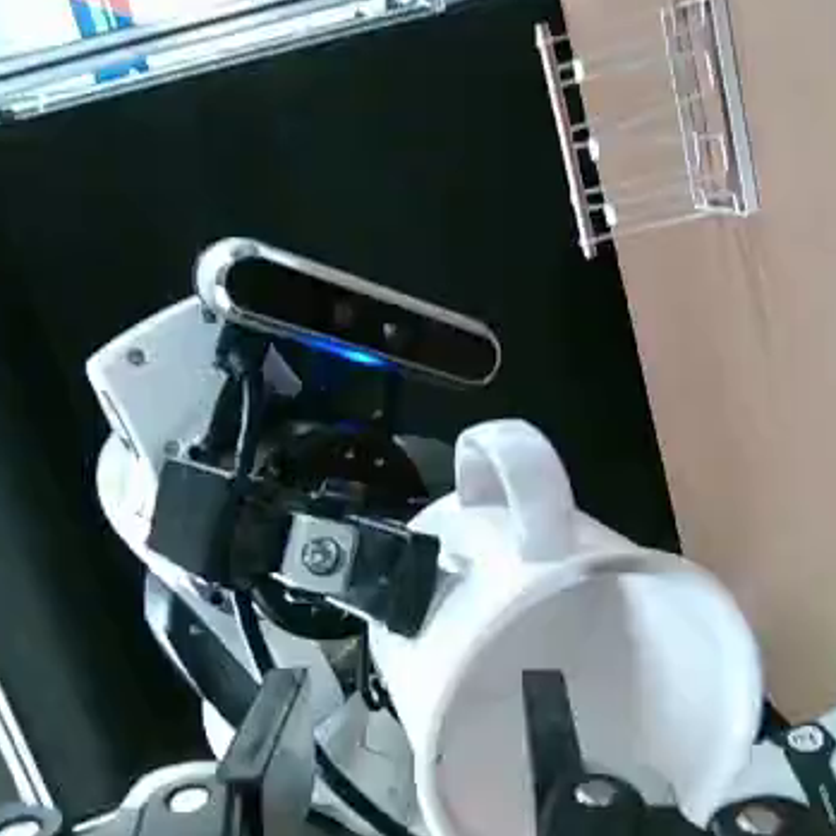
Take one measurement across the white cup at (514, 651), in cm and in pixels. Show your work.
Physical size ≈ 7.7 cm
Endpoints: (391, 696), (716, 580)
Size in pixels = √((716 - 391)² + (696 - 580)²) = 345 px
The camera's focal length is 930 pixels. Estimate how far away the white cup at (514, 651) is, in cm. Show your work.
Depth = focal length × physical size / size in pixels = 930 × 7.7 / 345 = 20.8 cm
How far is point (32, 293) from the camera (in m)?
1.427
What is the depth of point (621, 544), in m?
0.198
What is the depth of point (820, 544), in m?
1.084
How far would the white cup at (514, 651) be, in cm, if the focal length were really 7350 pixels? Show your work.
Depth = focal length × physical size / size in pixels = 7350 × 7.7 / 345 = 164.0 cm
